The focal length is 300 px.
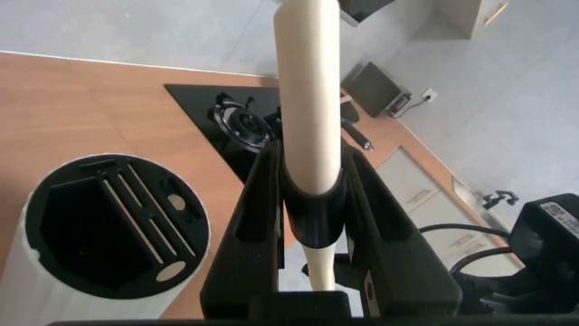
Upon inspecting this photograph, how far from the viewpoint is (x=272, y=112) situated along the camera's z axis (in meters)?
1.065

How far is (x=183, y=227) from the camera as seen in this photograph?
26.6 cm

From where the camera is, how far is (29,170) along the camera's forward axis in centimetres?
40.7

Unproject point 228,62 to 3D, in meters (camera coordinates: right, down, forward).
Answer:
(-0.198, -0.367, 1.041)

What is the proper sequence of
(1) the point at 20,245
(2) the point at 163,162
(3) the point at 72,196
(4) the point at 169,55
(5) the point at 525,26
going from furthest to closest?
1. (5) the point at 525,26
2. (4) the point at 169,55
3. (2) the point at 163,162
4. (3) the point at 72,196
5. (1) the point at 20,245

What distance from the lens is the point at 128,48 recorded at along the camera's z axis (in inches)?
28.26

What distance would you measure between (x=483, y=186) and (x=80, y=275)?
1.956 meters

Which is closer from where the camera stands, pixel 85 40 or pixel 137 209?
pixel 137 209

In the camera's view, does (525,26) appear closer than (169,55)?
No

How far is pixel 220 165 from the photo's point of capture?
0.685 metres

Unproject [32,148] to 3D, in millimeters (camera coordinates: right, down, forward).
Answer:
(-369, -26, 431)

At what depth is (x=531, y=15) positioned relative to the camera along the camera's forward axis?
56.88 inches

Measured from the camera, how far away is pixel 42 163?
426 mm

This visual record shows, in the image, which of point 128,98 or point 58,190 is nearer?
point 58,190

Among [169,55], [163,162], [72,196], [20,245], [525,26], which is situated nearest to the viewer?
[20,245]

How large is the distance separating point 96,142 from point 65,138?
0.144 feet

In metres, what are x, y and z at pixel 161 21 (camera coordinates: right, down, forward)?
(-0.299, -0.355, 0.717)

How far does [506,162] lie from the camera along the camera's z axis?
1.600m

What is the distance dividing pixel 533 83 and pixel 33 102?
1994 mm

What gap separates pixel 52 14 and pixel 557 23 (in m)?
1.986

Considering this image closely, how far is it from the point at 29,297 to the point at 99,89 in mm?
535

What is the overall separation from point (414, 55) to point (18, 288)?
1986 millimetres

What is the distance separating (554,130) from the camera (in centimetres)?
146.5
